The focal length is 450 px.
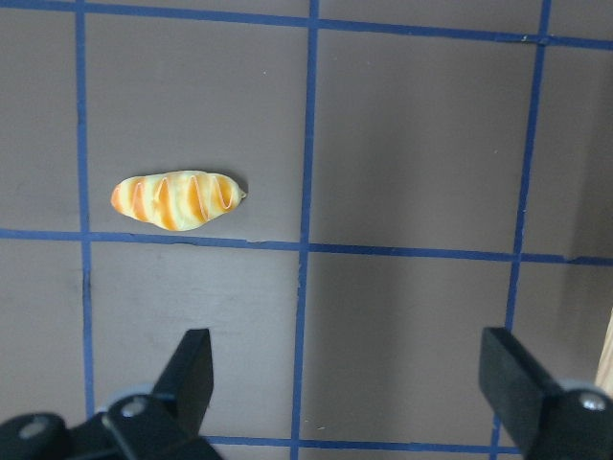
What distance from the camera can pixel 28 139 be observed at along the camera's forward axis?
0.472 meters

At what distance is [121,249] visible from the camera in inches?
19.41

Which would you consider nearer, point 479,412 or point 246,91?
point 246,91

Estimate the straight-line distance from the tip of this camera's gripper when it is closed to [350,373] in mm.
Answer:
387

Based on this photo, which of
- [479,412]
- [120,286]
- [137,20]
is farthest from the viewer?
[479,412]

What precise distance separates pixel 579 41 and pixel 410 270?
301mm

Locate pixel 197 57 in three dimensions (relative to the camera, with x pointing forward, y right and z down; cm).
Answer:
(46.4, -12.1, -17.6)

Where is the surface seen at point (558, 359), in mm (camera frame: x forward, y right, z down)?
(525, 287, 154)

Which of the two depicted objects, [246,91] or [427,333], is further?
[427,333]

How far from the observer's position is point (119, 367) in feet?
1.689

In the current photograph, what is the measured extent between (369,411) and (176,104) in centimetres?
40.9

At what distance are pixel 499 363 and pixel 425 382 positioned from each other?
1.403 feet

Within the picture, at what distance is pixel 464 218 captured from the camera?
496mm

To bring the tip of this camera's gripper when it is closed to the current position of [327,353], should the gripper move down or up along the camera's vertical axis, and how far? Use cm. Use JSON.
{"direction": "down", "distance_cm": 10.5}

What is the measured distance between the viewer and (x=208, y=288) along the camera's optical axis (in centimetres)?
50.3

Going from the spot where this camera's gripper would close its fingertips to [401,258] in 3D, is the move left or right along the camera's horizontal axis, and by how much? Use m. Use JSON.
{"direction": "right", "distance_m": 0.086}

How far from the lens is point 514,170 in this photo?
0.489 meters

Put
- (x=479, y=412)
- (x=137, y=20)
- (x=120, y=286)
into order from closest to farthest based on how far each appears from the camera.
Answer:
(x=137, y=20) < (x=120, y=286) < (x=479, y=412)

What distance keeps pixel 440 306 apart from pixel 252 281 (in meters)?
0.215

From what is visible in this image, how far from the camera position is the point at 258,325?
20.11 inches

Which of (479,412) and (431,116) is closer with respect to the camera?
(431,116)

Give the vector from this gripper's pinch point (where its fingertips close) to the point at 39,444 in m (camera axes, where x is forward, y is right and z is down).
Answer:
(-0.072, -0.065, 0.003)

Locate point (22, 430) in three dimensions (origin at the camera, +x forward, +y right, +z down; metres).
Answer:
(0.090, -0.059, 0.041)

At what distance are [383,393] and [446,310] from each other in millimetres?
123

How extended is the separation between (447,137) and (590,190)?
0.172 m

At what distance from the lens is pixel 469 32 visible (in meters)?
0.466

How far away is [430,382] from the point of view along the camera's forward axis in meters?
0.526
